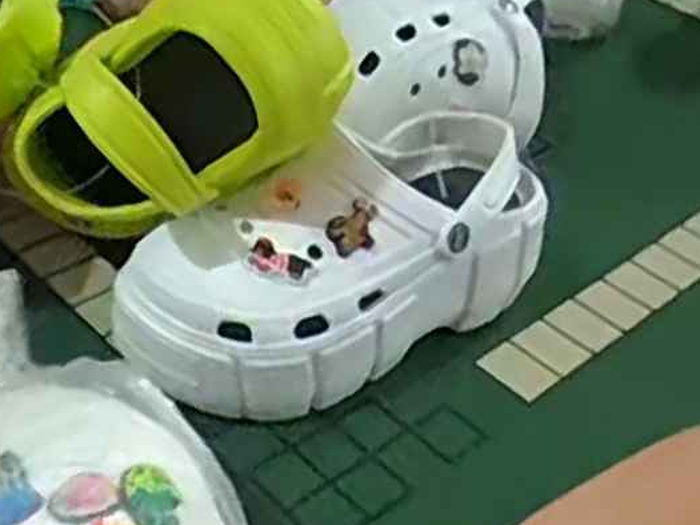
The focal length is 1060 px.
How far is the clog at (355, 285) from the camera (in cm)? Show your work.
Edges: (120, 354), (516, 141)
True size ≈ 24.2 cm
Size in pixels = √((516 - 120)² + (354 - 141)²) = 450 px
Depth = focal length × true size / size in pixels = 1060 × 24.2 / 450 = 57.0 cm
